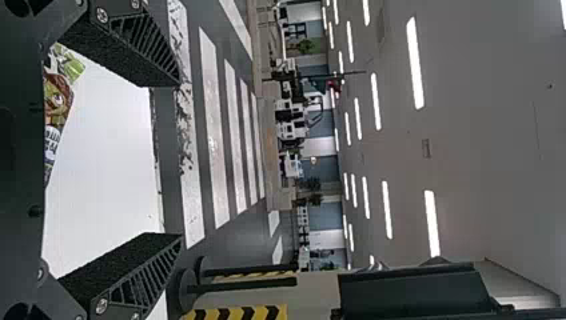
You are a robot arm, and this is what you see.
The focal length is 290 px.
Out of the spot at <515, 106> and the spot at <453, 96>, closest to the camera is the spot at <515, 106>.
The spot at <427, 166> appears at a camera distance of 3.99 m.
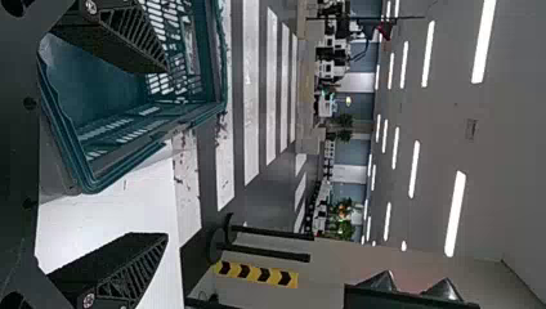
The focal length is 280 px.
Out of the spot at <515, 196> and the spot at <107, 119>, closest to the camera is the spot at <107, 119>.
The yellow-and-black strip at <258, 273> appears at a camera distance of 2.51 m.
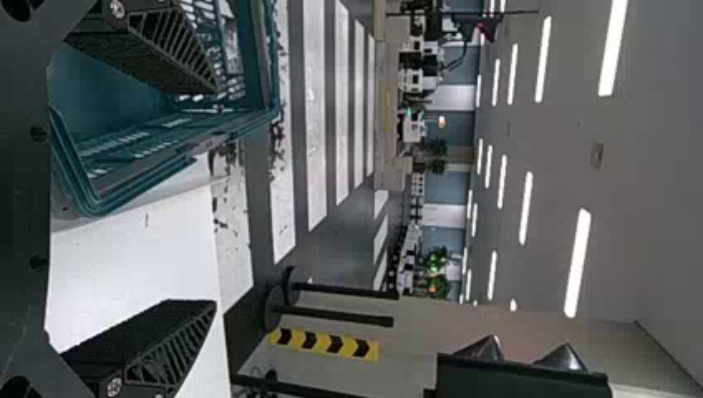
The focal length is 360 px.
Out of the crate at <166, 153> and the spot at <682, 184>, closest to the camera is the crate at <166, 153>.
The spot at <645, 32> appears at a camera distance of 2.88 m.
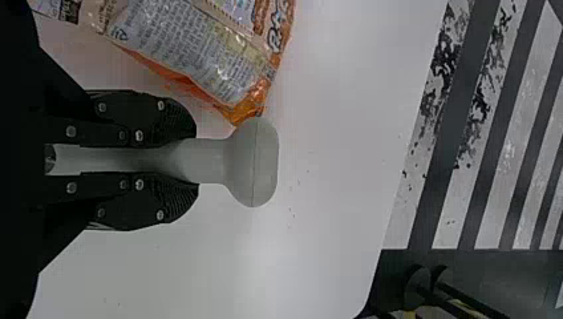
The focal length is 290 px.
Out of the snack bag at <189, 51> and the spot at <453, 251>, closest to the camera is the snack bag at <189, 51>.
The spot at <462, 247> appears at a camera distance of 2.41 m.
